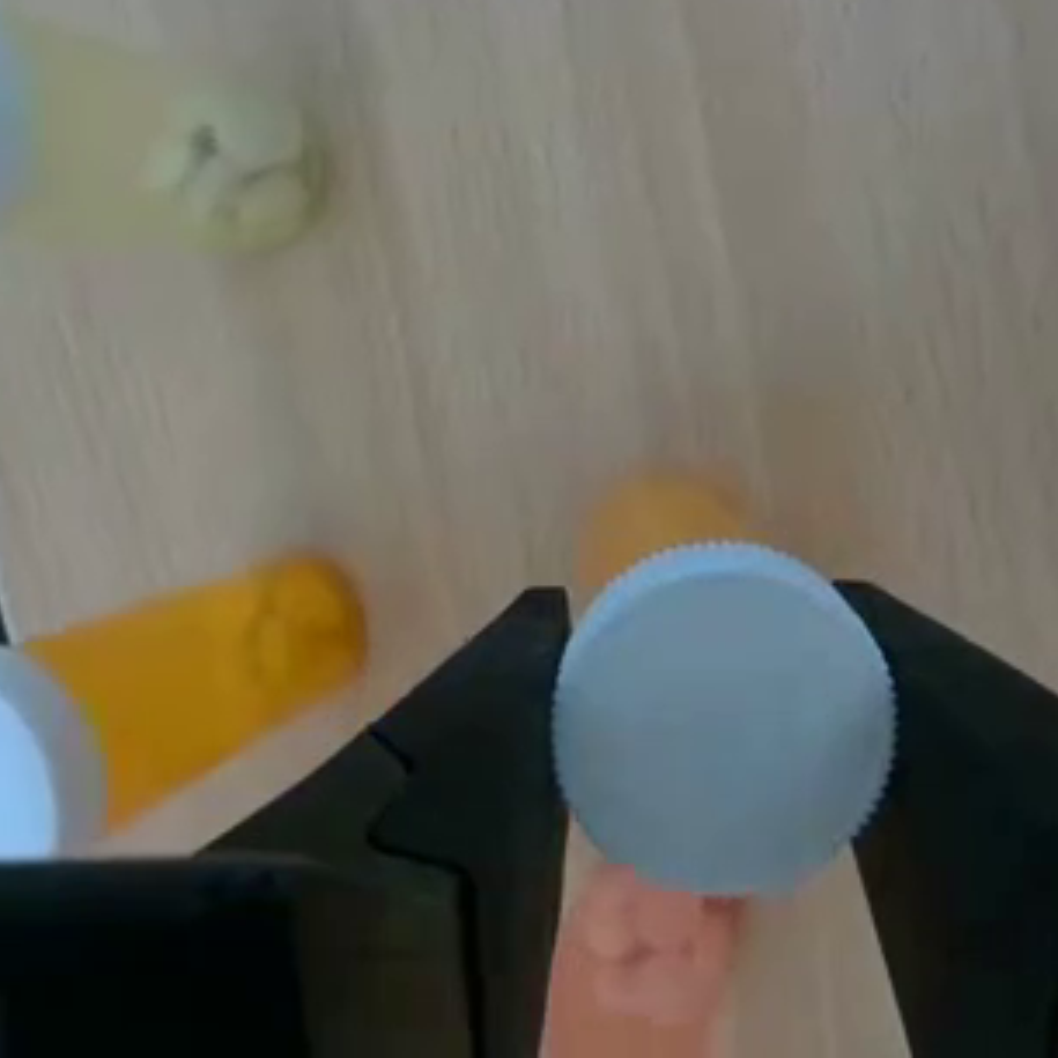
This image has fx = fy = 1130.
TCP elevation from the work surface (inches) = 1.4
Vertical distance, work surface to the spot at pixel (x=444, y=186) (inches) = 0.0
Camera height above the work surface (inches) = 5.5
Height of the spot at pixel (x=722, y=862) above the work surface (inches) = 2.4
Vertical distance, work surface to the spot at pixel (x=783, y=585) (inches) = 2.3
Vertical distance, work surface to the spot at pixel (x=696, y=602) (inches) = 2.4
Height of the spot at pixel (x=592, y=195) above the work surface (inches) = 0.0
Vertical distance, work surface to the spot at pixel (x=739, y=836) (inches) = 2.4
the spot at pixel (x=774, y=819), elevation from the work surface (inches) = 2.4
